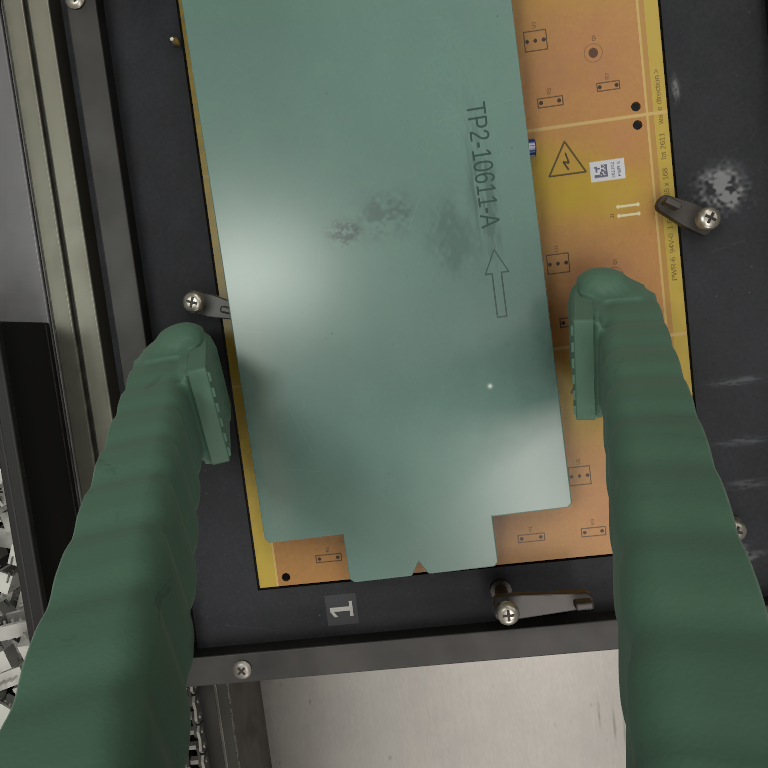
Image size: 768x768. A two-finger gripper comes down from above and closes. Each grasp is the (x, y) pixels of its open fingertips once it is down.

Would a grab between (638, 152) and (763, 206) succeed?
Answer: No

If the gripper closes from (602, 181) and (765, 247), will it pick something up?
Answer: Yes

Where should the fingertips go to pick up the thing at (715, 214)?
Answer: [[663, 254], [705, 172]]

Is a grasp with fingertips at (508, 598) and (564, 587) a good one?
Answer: No

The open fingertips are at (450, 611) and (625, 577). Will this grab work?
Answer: Yes

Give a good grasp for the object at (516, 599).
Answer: [[534, 549], [537, 632]]

